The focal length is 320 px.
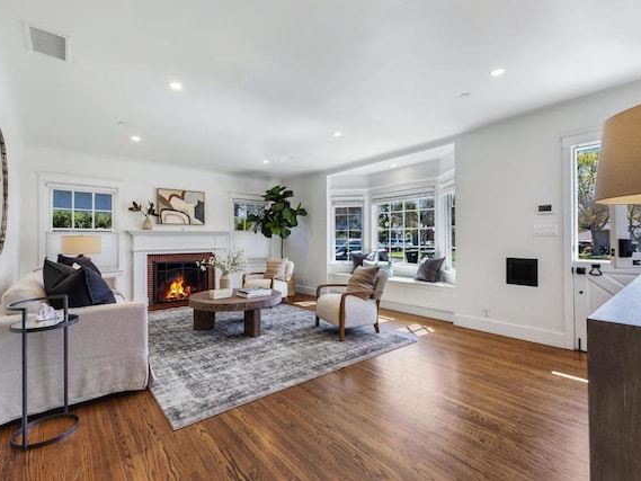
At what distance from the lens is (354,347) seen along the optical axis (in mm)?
3468

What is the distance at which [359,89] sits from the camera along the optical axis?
3.07m

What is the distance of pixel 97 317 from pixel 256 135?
297 centimetres

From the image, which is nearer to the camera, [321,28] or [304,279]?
[321,28]

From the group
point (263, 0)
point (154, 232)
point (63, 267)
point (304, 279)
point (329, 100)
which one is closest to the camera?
point (263, 0)

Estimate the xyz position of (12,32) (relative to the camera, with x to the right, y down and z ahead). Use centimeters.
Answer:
(-212, -144, 214)

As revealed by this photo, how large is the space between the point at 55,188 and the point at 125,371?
399cm

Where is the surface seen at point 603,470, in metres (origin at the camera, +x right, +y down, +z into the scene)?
(0.75, 0.61, 0.89)

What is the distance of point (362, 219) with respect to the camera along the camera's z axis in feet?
21.5

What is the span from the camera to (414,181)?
5.75 meters

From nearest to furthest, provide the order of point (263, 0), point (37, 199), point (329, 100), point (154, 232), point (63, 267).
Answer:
1. point (263, 0)
2. point (63, 267)
3. point (329, 100)
4. point (37, 199)
5. point (154, 232)

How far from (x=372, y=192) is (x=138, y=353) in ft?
16.5

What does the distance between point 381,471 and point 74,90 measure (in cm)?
395

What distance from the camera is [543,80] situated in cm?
298

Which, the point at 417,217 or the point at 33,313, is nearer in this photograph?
the point at 33,313

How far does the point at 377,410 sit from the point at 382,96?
9.16 feet

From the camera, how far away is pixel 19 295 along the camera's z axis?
2.20 metres

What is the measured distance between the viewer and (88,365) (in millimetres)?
2239

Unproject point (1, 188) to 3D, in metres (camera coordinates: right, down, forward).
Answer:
(-2.93, -0.48, 2.85)

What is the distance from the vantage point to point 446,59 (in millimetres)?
2598

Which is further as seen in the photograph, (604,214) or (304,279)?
(304,279)

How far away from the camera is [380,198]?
20.6 ft

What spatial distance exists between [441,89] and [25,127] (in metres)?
4.91
